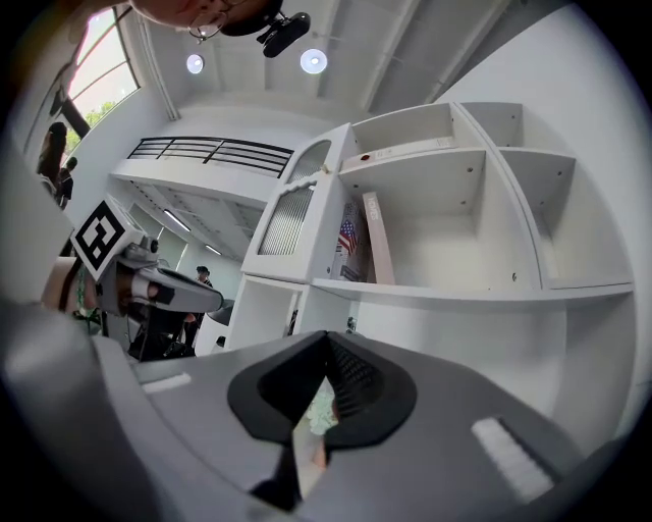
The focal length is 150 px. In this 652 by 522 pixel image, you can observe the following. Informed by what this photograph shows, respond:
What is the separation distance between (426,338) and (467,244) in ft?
1.047

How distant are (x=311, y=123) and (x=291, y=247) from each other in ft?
11.339

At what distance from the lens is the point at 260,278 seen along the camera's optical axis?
1.374 ft

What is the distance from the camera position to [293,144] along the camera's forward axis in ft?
8.477

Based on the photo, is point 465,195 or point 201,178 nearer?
point 465,195

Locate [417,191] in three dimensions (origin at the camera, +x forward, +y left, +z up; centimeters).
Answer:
(38.8, -25.9, 19.4)

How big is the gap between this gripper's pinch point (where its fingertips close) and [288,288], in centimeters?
25.6

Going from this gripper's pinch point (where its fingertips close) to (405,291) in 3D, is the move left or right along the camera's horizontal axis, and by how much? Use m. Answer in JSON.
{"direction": "right", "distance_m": 0.127}

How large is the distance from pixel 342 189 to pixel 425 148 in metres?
0.248

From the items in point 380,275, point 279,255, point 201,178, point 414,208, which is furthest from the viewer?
point 201,178

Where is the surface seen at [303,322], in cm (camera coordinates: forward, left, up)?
(29.5, 4.9, -13.0)

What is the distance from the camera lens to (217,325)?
0.803m

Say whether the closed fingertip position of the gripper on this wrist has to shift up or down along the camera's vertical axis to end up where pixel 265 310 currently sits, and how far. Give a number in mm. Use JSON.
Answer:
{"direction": "down", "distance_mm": 136}

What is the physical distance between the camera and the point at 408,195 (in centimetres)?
41.3

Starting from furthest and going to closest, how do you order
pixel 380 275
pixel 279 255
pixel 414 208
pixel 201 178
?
pixel 201 178
pixel 414 208
pixel 279 255
pixel 380 275

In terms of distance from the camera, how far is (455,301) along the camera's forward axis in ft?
0.632

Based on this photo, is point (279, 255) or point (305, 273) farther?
point (279, 255)

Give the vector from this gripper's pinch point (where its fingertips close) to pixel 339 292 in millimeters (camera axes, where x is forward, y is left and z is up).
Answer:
(215, -33, -19)

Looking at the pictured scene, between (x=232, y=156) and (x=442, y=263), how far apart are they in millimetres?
3524

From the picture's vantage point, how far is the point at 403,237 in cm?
49.4

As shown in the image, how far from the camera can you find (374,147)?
0.563 metres

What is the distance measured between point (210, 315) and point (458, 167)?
4.394ft

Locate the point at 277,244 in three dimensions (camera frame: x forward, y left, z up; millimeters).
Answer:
(426, 142, 40)

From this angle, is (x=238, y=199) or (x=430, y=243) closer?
(x=430, y=243)

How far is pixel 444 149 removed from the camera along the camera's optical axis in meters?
0.260

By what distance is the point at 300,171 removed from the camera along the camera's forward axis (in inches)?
21.15

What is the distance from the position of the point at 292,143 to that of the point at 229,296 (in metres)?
6.057
